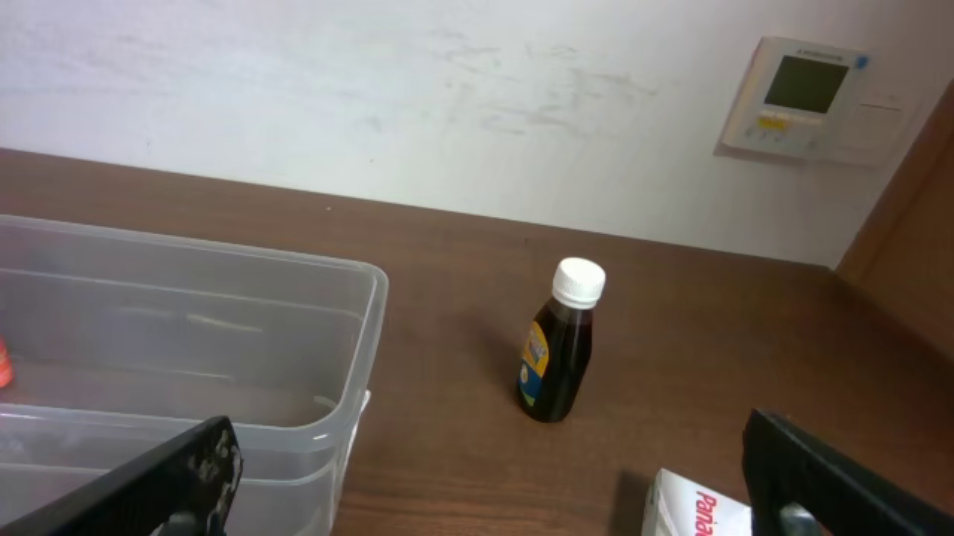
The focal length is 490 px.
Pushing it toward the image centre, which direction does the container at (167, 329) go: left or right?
Right
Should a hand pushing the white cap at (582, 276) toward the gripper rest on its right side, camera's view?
Yes
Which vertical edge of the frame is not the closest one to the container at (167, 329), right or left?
Right
